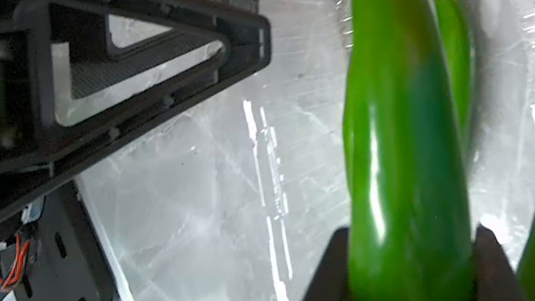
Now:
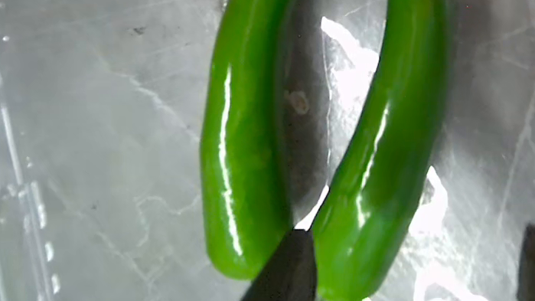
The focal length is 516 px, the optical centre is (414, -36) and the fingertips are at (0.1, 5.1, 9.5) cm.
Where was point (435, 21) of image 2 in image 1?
[464, 40]
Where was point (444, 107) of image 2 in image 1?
[478, 97]
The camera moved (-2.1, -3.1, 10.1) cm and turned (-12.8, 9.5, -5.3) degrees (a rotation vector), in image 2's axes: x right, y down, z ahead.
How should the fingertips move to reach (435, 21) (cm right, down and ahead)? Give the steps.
In image 1: (464, 40)
Lens distortion: small
Without the rotation = (464, 40) rotated by (12.8, -9.5, 5.3) degrees = (376, -76)
Disparity in y = -76 - 21 = -97 px
Pixels from centre = -76 - (-36) = -40 px
Depth = (focal length × move down - pixels from centre × move ahead) / disparity = (516 × (-3.1) - (-40) × 10.1) / (-97) = (-1599.6 - (-404)) / (-97) = -1195.6 / (-97) = 12.3 cm
Right of the camera = (x - centre x) × depth / focal length = (435 - 414) × 12.3 / 516 = 0.5 cm
Down from the camera = (y - centre y) × depth / focal length = (21 - (-36)) × 12.3 / 516 = 1.4 cm
Offset = (right, down, depth) - fingertips = (0.5, 1.4, 12.3) - (0.1, 5.1, 9.5) = (0.4, -3.7, 2.8) cm
If I closed now, would that point be between the fingertips? no
